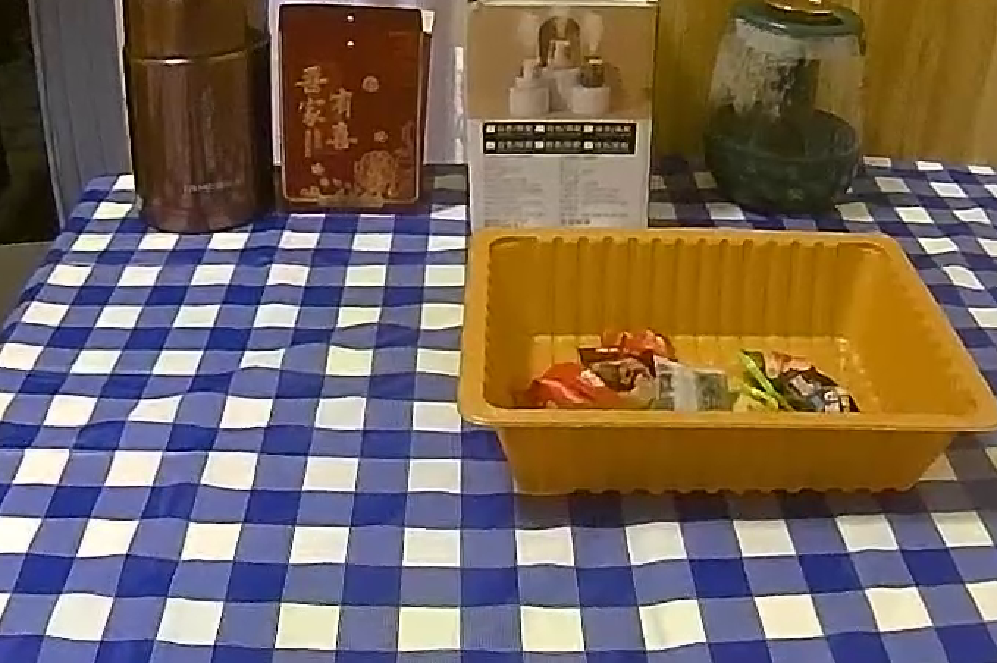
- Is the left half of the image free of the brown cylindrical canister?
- no
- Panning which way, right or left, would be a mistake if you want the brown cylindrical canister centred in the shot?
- right
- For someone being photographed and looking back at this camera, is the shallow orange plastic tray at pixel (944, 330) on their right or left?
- left
